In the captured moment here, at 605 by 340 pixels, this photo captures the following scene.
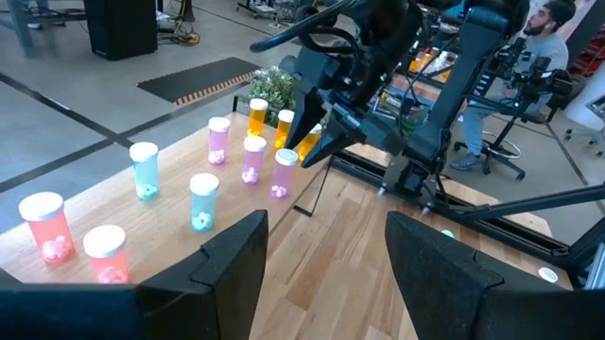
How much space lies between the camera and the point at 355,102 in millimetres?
344

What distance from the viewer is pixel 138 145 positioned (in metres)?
0.315

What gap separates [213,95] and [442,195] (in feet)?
8.270

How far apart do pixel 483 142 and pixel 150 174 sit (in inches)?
129.40

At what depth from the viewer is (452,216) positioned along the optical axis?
68.9 centimetres

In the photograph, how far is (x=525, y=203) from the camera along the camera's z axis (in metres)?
0.614

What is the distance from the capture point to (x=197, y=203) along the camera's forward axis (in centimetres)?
30.2

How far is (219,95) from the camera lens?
2846mm

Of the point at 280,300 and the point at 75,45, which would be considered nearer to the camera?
the point at 280,300

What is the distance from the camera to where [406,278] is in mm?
91

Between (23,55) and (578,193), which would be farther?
(23,55)

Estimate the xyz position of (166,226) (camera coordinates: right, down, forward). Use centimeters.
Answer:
(-14.4, 5.6, 32.0)

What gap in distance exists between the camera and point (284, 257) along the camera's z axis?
50.7cm

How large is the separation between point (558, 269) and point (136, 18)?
3605 mm

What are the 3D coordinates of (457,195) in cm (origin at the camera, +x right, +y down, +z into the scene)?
(38.3, 5.9, 76.5)

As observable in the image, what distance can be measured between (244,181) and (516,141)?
4.114m

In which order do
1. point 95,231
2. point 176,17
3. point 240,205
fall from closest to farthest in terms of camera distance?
point 95,231, point 240,205, point 176,17
